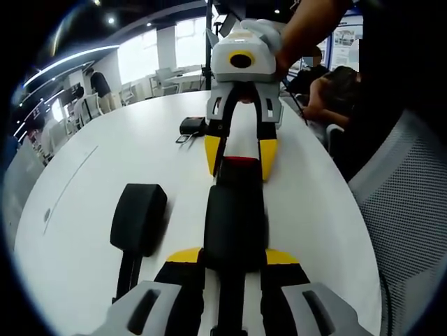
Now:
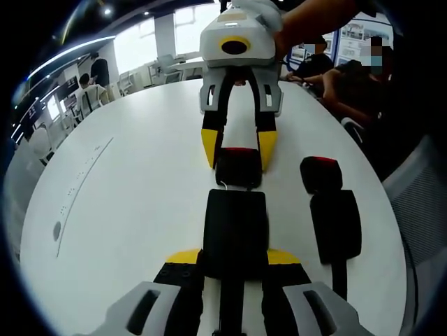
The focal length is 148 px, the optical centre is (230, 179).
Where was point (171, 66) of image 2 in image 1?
[168, 80]
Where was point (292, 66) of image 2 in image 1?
[289, 78]
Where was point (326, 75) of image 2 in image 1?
[313, 84]
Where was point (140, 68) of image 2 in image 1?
[142, 80]
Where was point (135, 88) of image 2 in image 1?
[136, 99]
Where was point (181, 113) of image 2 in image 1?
[151, 125]
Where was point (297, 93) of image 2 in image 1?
hidden
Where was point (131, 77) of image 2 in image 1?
[133, 88]
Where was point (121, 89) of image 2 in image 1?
[122, 99]
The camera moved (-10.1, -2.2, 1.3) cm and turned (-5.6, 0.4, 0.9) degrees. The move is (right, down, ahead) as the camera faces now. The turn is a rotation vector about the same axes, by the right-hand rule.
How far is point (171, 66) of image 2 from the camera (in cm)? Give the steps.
Match in image 1: (168, 80)
Lens distortion: too large to triangulate
Depth ≈ 136.4 cm
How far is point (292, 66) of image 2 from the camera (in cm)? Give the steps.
Match in image 1: (289, 78)
Lens distortion: too large to triangulate
Depth ≈ 231.3 cm
